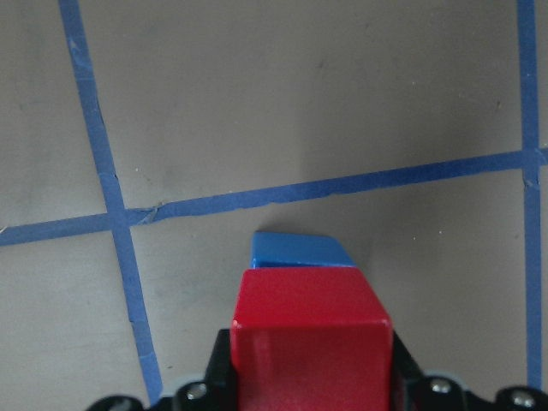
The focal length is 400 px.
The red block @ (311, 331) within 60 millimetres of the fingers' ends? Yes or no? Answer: Yes
